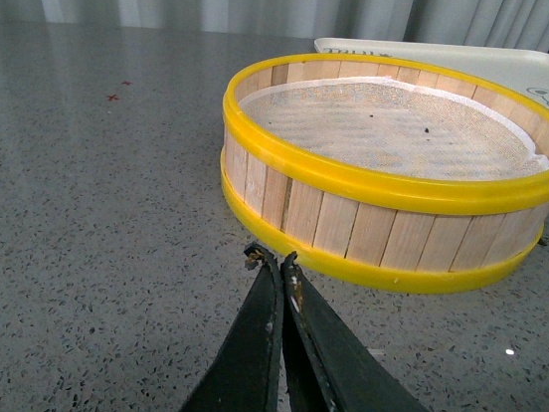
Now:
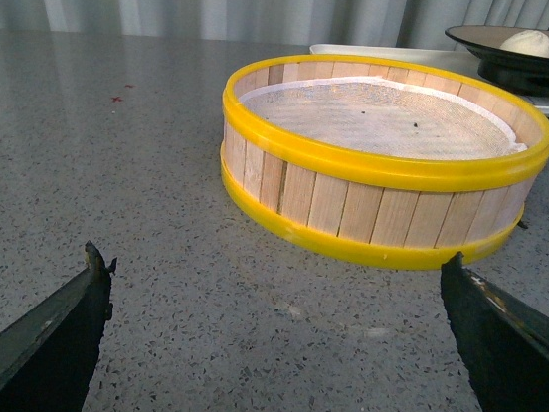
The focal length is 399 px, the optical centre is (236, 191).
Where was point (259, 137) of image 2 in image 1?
[261, 150]
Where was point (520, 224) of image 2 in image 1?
[540, 242]
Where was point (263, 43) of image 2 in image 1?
[265, 36]
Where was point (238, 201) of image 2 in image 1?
[238, 215]
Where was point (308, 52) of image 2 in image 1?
[313, 47]
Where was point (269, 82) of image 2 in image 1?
[272, 82]
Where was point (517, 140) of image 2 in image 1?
[537, 151]
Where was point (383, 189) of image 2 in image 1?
[396, 211]
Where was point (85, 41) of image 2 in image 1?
[81, 33]
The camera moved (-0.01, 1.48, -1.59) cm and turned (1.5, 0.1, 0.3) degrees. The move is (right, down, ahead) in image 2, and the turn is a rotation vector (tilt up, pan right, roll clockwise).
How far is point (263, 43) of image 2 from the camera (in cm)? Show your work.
Same point in image 1: (265, 36)
Lens distortion: small
Without the rotation = (265, 36) rotated by (-1.5, -0.1, -0.3) degrees = (263, 48)
Parallax in y = 48 - 43 = 5 px, too small to triangulate
Estimated depth ≈ 72.6 cm
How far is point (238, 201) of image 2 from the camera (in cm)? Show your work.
Same point in image 1: (238, 215)
Lens distortion: small
Without the rotation = (238, 215) rotated by (-1.5, -0.1, -0.3) degrees = (237, 225)
Parallax in y = 225 - 201 = 24 px
Pixels from centre = 225 - 191 = 34 px
Depth = (focal length · move down - pixels from centre · move ahead) / parallax = (399 · 1.48 - 34 · (-1.59)) / 24 = (590.52 - (-54.06)) / 24 = 644.58 / 24 = 26.9 cm
